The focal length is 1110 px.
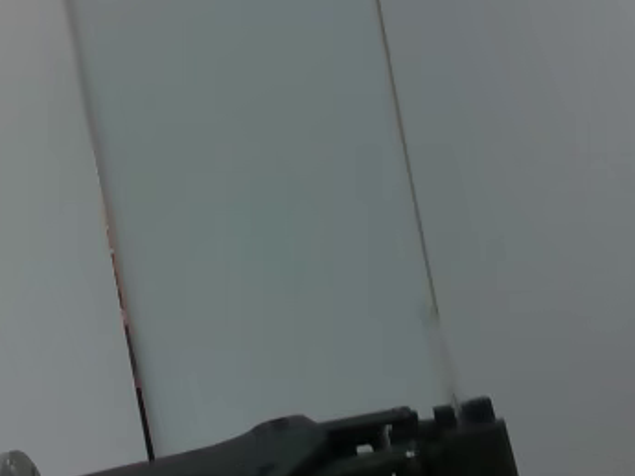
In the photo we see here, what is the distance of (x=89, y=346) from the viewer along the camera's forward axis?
0.941 m

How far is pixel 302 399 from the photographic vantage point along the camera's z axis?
0.778m

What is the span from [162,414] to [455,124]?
427mm

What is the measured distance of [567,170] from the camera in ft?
1.889

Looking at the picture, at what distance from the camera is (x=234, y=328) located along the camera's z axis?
2.732 ft

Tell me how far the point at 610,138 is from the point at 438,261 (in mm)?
137

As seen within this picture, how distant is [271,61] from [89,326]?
12.51 inches

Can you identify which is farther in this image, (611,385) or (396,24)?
(396,24)

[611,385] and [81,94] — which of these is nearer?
[611,385]

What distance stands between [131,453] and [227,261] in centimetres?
23.1

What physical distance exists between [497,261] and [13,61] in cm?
49.2

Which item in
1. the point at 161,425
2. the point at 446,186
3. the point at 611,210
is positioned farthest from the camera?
the point at 161,425

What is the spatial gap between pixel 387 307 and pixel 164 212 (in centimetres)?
26.5

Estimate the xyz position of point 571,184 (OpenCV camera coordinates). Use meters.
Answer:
(0.127, -0.027, 0.576)

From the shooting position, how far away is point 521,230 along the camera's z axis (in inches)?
23.81

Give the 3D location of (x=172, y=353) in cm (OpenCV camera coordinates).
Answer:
(-12.0, 9.6, 91.2)

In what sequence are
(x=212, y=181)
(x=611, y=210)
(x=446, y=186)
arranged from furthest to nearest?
(x=212, y=181) → (x=446, y=186) → (x=611, y=210)

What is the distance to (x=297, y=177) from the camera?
2.458 feet

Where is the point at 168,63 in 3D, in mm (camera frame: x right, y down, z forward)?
(-115, -136, 856)

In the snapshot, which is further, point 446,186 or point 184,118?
point 184,118

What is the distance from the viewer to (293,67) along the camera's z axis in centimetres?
73.7

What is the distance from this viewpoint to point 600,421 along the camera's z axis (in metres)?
0.581

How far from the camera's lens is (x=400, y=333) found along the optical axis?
0.689 metres
